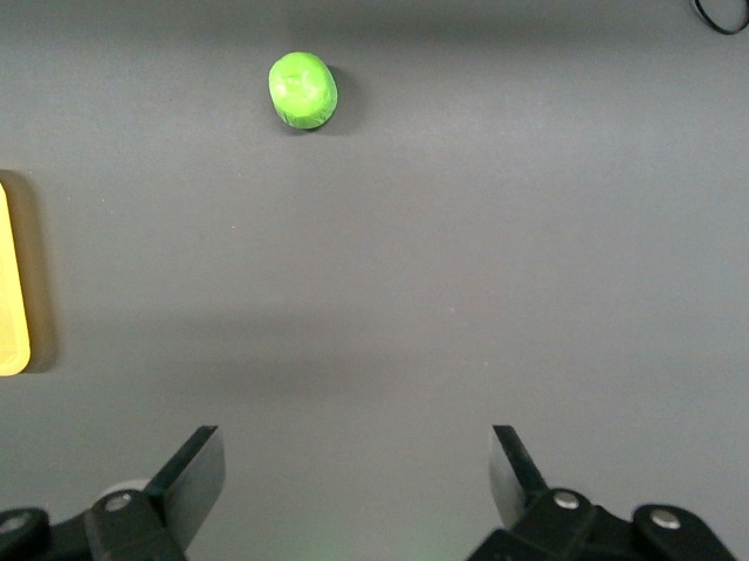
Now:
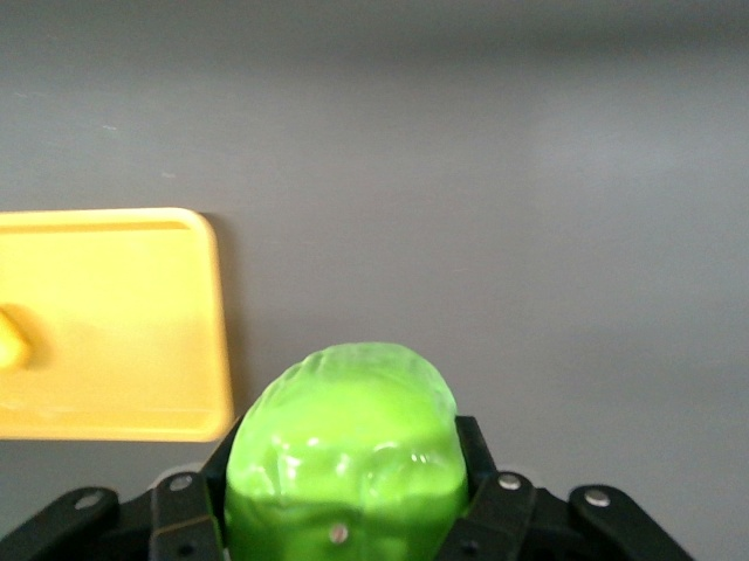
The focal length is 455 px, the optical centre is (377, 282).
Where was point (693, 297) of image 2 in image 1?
[420, 259]
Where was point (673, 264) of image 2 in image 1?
[403, 231]
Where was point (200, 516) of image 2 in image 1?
on the gripper
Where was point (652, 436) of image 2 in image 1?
[394, 377]
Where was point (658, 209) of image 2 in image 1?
[388, 184]
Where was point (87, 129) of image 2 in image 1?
out of view
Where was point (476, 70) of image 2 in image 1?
[232, 59]
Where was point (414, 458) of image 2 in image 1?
out of view
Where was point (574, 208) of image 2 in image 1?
[319, 181]
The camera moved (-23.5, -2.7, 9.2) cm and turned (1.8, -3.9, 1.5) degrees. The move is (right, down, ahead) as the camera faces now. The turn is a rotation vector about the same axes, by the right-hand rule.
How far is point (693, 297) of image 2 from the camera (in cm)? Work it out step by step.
Same point in image 1: (420, 259)
Lens distortion: small
With the camera's turn undone = (420, 259) rotated by (-1.8, 3.9, -1.5) degrees = (451, 272)
Parallax in x = 451 − 693 = -242 px
Pixels from centre = 451 − 377 = 74 px
Depth = (focal length × move right − pixels from centre × move ahead) ÷ parallax = (455 × (-23.5) − 74 × 9.2) ÷ (-242) = (-10692.5 − 680.8) ÷ (-242) = -11373.3 ÷ (-242) = 47.0 cm
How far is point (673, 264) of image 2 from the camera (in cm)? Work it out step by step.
Same point in image 1: (403, 231)
Lens distortion: small
With the camera's turn undone = (403, 231) rotated by (-1.8, 3.9, -1.5) degrees = (433, 244)
Parallax in x = 433 − 673 = -240 px
Pixels from centre = 433 − 377 = 56 px
Depth = (focal length × move right − pixels from centre × move ahead) ÷ parallax = (455 × (-23.5) − 56 × 9.2) ÷ (-240) = (-10692.5 − 515.2) ÷ (-240) = -11207.7 ÷ (-240) = 46.7 cm
